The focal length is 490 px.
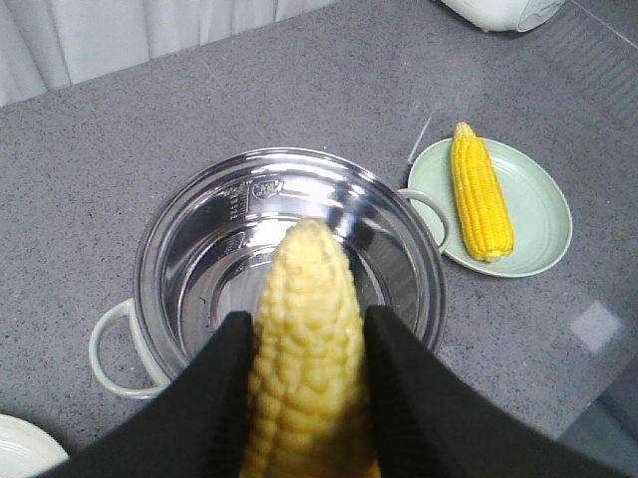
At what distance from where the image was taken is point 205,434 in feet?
0.225

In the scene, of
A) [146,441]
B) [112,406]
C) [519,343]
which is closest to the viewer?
[146,441]

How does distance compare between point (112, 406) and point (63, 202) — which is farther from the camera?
point (63, 202)

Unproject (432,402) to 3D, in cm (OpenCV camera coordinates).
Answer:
(1.9, 2.8, 7.5)

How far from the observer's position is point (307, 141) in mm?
630

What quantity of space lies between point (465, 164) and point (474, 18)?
13.19 inches

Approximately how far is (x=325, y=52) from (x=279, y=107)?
0.139m

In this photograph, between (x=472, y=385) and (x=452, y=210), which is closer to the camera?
(x=472, y=385)

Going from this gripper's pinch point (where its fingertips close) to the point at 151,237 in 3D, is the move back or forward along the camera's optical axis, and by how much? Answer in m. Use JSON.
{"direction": "forward", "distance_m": 0.255}

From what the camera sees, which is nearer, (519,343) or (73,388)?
(73,388)

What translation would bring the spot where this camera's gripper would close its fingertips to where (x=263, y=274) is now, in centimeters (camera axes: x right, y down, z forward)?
(-4.3, 2.6, 36.7)

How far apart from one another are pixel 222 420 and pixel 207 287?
38.3 cm

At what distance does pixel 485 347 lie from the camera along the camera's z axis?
51.6cm

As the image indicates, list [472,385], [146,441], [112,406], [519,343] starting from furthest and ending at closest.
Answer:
[519,343] > [472,385] > [112,406] > [146,441]

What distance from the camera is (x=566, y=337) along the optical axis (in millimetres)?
537

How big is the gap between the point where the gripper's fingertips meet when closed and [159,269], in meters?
0.274

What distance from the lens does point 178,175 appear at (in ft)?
1.869

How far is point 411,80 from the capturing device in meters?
0.726

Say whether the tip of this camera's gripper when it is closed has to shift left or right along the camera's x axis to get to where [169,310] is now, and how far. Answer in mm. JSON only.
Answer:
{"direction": "left", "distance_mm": 103}

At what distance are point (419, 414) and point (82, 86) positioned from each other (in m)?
0.651

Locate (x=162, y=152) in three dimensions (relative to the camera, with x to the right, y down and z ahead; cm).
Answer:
(-16.9, -7.6, 58.4)

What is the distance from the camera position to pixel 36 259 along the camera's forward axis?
48.9 centimetres

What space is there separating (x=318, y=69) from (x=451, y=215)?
0.287 meters

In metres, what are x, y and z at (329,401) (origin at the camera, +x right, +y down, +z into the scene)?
(0.004, 0.034, 0.091)

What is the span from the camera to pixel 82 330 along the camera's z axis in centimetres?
45.9

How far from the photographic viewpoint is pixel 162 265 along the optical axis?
0.376m

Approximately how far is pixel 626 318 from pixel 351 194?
14.37 inches
